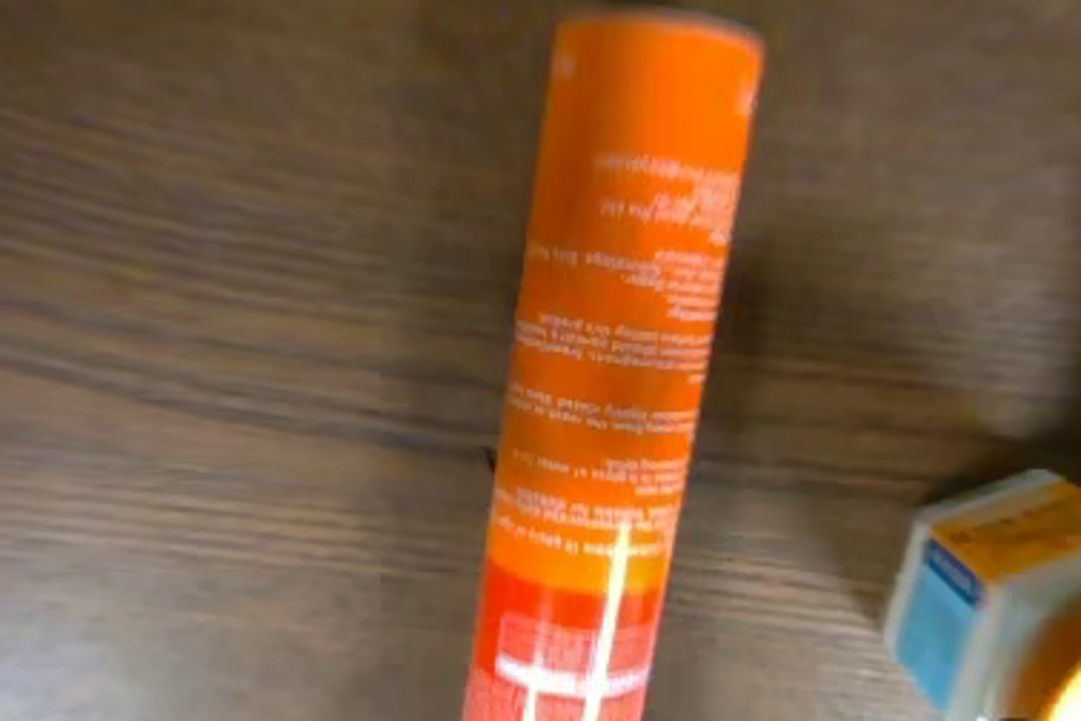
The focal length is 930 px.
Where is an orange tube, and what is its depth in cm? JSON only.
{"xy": [656, 70], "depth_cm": 10.8}
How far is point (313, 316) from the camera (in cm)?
14.3
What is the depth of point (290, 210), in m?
0.139
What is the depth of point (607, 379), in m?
0.117
